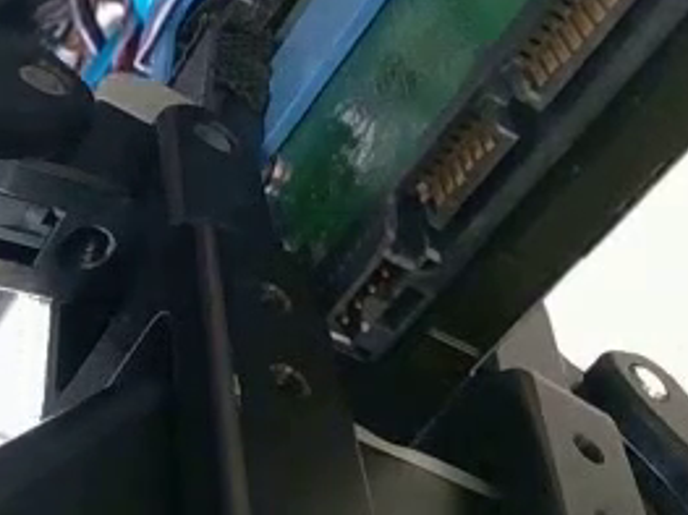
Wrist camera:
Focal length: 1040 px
Compute the depth of pixel 474,278 in camera coordinates. (Unit: inches) Answer: ~4.2 in
What's the straight distance from pixel 566,252 over to pixel 132,132 (inches)? Answer: ~1.9 in
how much behind pixel 642,380 is pixel 150,6
(Unit: inches) Answer: ~4.3 in
is pixel 521,301 closer than 6 in to the camera
(yes/no) Answer: yes
